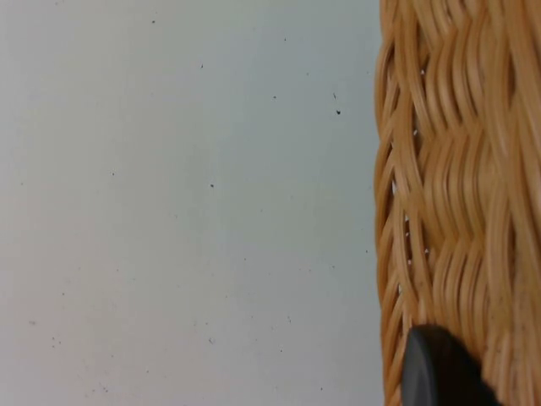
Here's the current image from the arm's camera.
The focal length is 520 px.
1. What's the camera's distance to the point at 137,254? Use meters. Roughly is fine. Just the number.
0.26
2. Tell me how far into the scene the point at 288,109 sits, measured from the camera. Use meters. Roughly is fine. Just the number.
0.29
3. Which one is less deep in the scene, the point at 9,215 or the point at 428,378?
point at 428,378
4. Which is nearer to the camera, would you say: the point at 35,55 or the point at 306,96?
point at 35,55
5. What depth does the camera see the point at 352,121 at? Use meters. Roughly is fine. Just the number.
0.30
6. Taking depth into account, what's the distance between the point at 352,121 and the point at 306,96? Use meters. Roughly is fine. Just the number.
0.03
